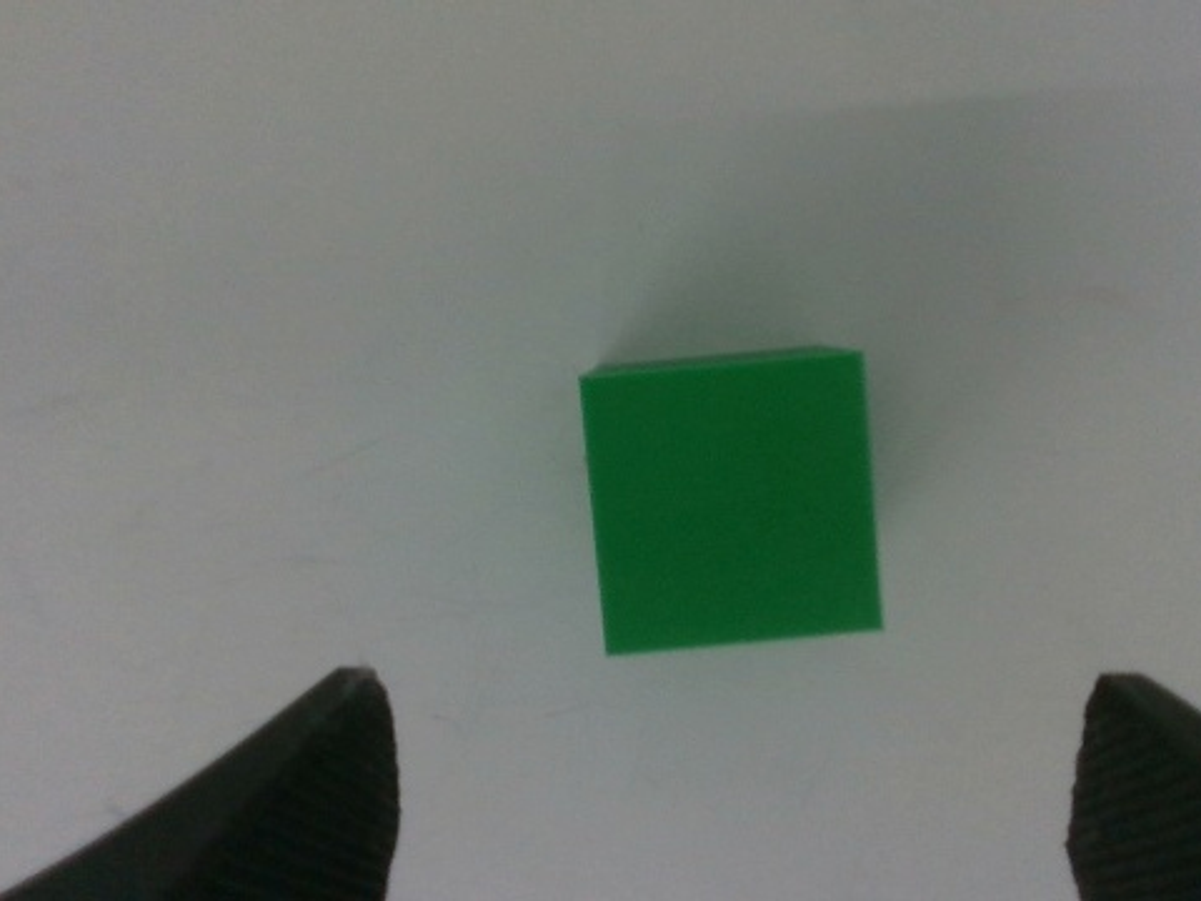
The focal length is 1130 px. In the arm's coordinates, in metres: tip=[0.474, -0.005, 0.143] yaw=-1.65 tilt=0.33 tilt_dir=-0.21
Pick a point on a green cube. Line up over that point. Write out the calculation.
Green cube: pixel (731, 504)
Going straight down, the gripper lands at: (689, 630)
Offset right in the image ≈ 0.007 m
Offset up in the image ≈ 0.023 m
Image right, in the arm's axes = (cos(yaw), sin(yaw)) = (cos(-1.65), sin(-1.65)) = (-0.079, -0.997)
Image up, in the arm's axes = (-sin(yaw), cos(yaw)) = (0.997, -0.079)
Move = offset right * image right + offset up * image up = 0.007 * (-0.079, -0.997) + 0.023 * (0.997, -0.079) = (0.022, -0.009) m
Goal = tip + move = (0.474, -0.005) + (0.022, -0.009) = (0.496, -0.014) m
Distance to move = sqrt(0.022^2 + (-0.009)^2) = 0.024 m
Lined up before moving (within 0.02 m)? 0.024 >= 0.02, so no
